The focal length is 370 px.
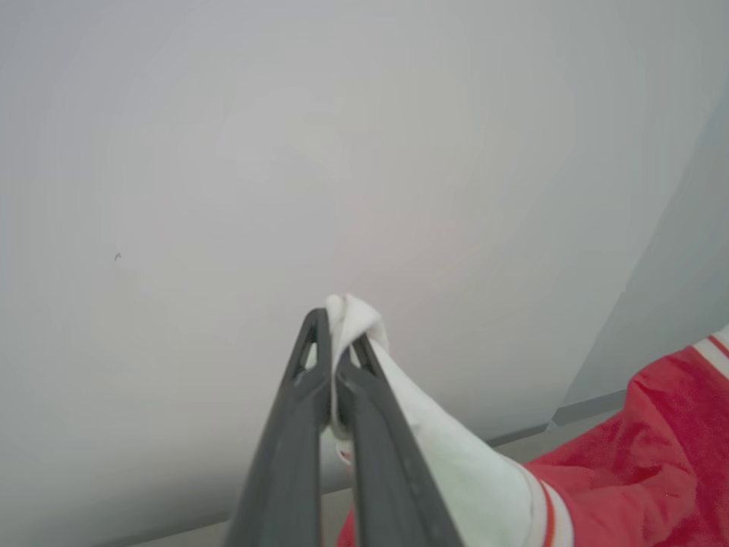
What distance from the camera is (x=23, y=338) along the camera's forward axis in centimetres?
33.8

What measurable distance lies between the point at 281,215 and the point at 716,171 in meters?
0.807

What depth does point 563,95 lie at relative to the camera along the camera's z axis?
18.98 inches

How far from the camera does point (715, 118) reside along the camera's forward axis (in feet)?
2.096

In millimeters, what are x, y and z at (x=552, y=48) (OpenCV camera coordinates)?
(215, -258, 445)

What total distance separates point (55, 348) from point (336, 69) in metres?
0.402

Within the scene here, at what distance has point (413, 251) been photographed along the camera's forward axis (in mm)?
491

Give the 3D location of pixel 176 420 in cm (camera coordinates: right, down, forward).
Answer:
(-24.4, 19.1, 45.4)

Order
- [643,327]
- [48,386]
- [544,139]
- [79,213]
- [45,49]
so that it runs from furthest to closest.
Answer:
1. [643,327]
2. [544,139]
3. [48,386]
4. [79,213]
5. [45,49]

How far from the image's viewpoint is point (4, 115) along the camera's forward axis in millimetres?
265

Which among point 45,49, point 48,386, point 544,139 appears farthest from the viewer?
point 544,139

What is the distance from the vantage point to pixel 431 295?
540 millimetres

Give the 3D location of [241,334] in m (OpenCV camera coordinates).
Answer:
(-0.149, 0.075, 0.439)

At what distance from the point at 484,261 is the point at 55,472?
0.639 meters

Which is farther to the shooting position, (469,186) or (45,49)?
(469,186)

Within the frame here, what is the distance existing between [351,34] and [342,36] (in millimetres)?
10

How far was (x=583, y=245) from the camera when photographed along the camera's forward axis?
63.2 centimetres

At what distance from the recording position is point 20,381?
0.354m

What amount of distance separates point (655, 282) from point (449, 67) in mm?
701

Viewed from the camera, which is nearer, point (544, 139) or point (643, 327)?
point (544, 139)

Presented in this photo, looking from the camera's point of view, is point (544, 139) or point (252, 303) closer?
point (252, 303)

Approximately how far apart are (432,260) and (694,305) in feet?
2.751

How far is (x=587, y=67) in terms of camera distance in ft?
1.571
